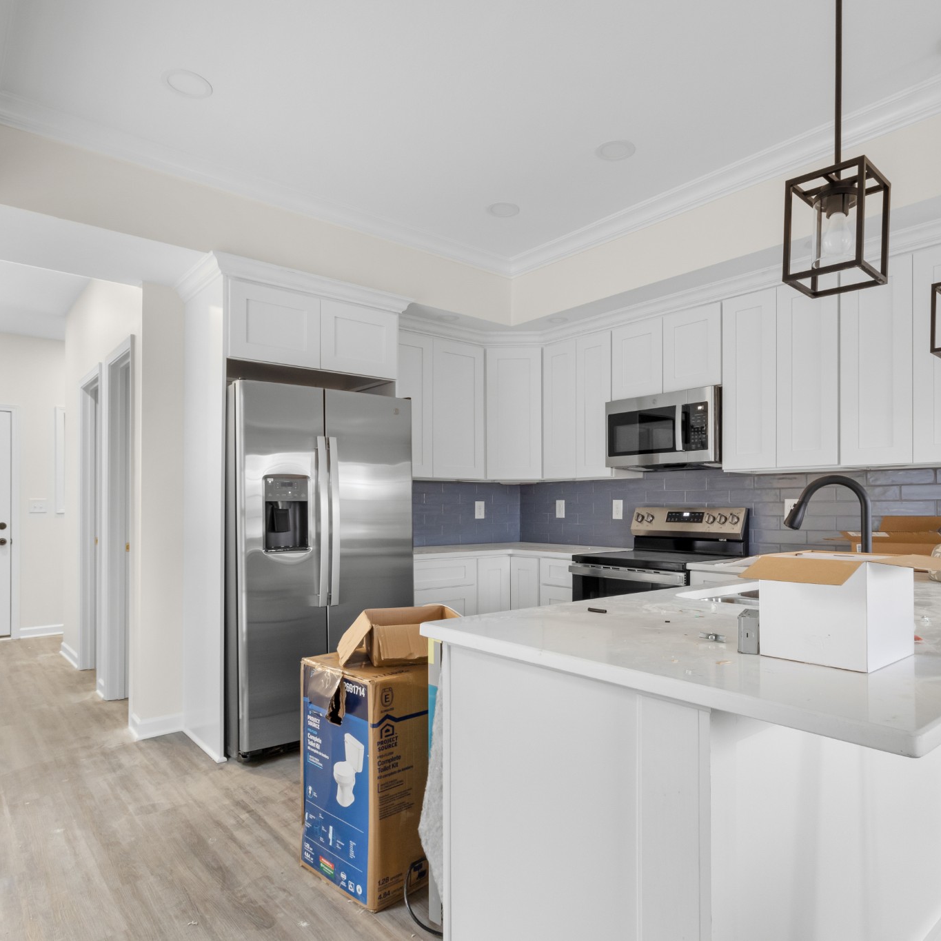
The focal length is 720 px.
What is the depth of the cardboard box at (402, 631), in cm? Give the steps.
Endpoints: (352, 623), (460, 615)
Real span ≈ 31.4 cm
Span in pixels = √((460 − 352)² + (623 − 615)²) = 108 px
Distance from the camera = focal length × real span / span in pixels = 720 × 31.4 / 108 = 209.3 cm
